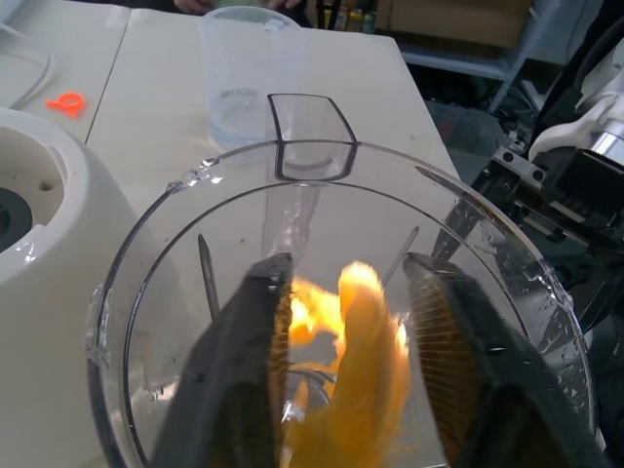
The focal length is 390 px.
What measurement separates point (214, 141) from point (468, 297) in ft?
1.174

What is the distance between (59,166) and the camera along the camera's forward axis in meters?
0.149

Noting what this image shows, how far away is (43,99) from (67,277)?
351mm

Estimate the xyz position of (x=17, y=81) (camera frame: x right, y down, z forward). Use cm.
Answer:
(-30.3, -16.0, 39.0)

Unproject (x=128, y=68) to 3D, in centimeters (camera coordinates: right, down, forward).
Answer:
(-21.1, -19.3, 43.7)

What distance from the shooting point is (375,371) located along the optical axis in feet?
0.333

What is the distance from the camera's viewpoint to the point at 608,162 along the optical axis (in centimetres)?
16.5

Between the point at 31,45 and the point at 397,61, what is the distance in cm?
46.2

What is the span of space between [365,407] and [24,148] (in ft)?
0.530

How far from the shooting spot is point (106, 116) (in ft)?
1.263

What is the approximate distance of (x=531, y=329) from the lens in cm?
11.8

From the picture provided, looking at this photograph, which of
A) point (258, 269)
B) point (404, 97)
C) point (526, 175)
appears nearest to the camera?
point (258, 269)

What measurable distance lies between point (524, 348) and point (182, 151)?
36.5 centimetres

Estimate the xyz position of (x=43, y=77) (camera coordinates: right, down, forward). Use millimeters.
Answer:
(-283, -168, 400)

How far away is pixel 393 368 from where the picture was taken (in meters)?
0.102

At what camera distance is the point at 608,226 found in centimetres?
17.2

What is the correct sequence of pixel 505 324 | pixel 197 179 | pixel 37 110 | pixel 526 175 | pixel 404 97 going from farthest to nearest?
1. pixel 404 97
2. pixel 37 110
3. pixel 526 175
4. pixel 197 179
5. pixel 505 324

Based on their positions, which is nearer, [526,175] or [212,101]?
[526,175]

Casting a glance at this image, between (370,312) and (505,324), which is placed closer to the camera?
(505,324)

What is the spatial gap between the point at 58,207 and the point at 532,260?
17.2cm

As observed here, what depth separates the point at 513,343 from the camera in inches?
2.50

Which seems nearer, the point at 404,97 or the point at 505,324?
the point at 505,324

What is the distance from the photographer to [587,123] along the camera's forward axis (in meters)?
0.183
